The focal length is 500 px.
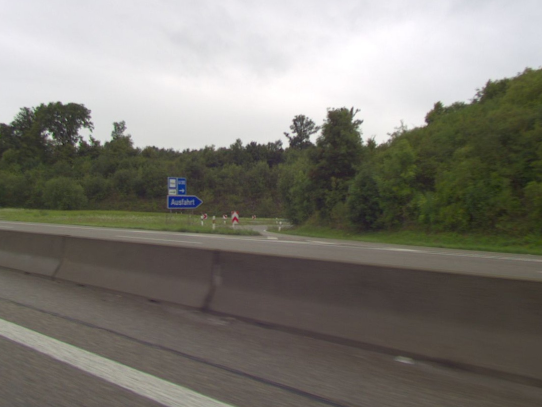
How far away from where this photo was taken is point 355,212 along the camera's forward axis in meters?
36.4

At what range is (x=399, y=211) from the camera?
34.5 meters

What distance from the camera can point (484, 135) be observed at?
32719 millimetres

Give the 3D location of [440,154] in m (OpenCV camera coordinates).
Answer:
(12.02, -3.43, 36.41)

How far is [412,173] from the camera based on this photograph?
33.4 meters

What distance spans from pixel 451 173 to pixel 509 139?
457 cm

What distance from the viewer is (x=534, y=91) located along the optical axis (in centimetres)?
3748

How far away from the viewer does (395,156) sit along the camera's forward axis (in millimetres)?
40005

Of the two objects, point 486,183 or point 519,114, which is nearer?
point 486,183

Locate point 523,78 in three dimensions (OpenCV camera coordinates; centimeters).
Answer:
(1898, -920, 3888)

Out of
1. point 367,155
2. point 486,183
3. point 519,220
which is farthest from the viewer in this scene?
point 367,155

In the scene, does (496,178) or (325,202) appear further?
(325,202)

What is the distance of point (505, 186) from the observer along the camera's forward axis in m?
27.4

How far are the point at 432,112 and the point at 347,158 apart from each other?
34.3 feet

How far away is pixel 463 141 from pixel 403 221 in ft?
23.7

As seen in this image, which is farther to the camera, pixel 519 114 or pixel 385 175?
pixel 385 175

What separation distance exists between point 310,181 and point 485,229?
2658 cm

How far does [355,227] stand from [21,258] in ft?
95.3

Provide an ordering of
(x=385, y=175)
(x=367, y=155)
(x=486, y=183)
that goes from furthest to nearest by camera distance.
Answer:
(x=367, y=155)
(x=385, y=175)
(x=486, y=183)

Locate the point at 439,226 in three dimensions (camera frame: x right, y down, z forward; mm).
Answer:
(10203, 1344, 31184)

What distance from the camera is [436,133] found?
135ft

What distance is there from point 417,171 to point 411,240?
5.68m

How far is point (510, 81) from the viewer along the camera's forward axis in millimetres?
38962
